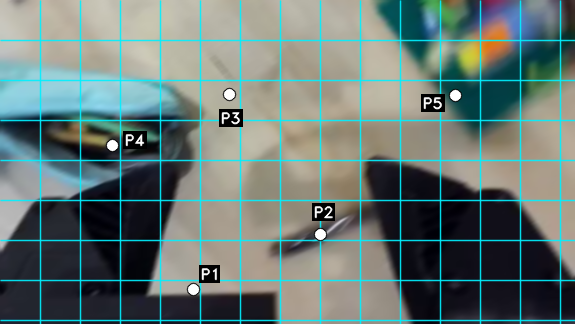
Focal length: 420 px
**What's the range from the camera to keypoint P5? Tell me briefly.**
Maybe 38.9 centimetres.

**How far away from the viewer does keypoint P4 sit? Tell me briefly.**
It's 37.6 centimetres away.

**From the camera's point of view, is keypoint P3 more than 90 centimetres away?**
No.

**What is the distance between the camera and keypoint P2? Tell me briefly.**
Depth: 40.5 centimetres.

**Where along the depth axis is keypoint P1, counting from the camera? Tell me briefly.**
Roughly 42.8 centimetres from the viewpoint.

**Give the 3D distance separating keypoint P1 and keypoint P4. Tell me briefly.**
The distance is about 16.5 centimetres.

